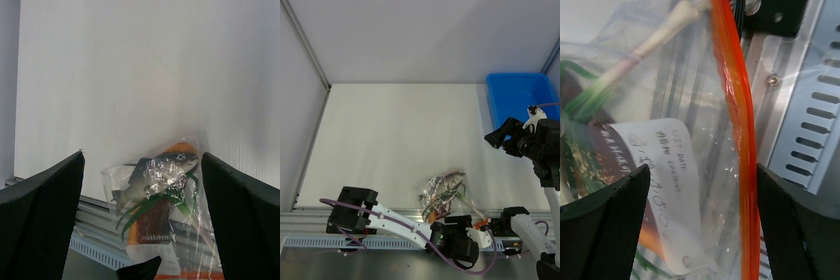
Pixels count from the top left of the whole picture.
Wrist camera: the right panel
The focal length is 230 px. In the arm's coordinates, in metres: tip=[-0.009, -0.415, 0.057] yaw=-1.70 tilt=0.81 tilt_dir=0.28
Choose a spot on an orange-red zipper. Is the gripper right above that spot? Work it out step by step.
Orange-red zipper: at (741, 133)
Going straight down, the gripper lands at: (699, 164)
Error right in the image ≈ 0.030 m
Error up in the image ≈ 0.023 m
Image right, in the arm's axes = (cos(yaw), sin(yaw)) = (cos(-1.70), sin(-1.70)) = (-0.129, -0.992)
Image up, in the arm's axes = (-sin(yaw), cos(yaw)) = (0.992, -0.129)
Move = error right × image right + error up × image up = 0.030 × (-0.129, -0.992) + 0.023 × (0.992, -0.129) = (0.019, -0.033) m
Target = tip + move = (-0.009, -0.415) + (0.019, -0.033) = (0.010, -0.448) m
Distance to move = √(0.019² + (-0.033)²) = 0.038 m
Lined up (within 0.02 m)? 0.038 ≥ 0.02, so no
